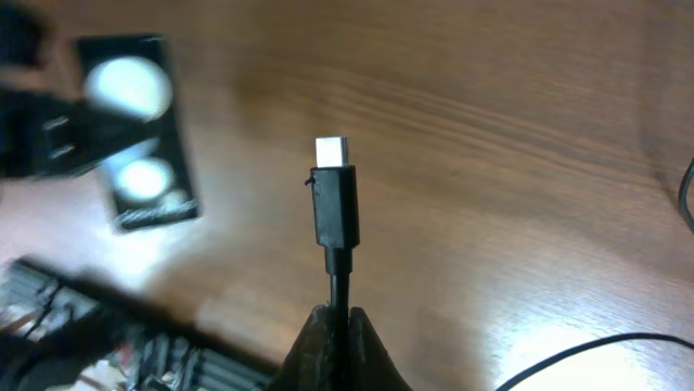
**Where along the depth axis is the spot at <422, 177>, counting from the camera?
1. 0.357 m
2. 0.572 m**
1

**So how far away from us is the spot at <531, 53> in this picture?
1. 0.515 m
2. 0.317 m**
2

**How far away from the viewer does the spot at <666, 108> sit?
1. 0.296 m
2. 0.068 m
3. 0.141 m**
1

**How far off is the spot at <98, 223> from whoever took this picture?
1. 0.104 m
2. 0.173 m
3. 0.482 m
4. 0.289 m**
3

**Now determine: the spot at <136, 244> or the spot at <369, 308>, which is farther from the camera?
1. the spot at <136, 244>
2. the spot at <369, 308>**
1

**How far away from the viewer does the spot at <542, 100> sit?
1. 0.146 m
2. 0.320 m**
2

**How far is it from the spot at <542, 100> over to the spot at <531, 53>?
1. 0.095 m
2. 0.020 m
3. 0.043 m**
3

